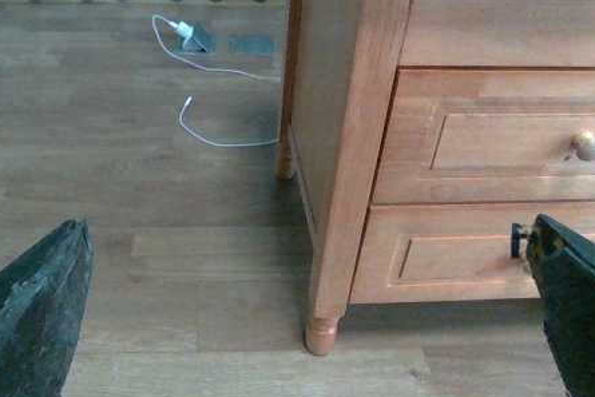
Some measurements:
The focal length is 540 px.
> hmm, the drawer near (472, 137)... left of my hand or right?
right
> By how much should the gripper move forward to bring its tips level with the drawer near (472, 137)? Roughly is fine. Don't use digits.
three hundred thirty-two millimetres
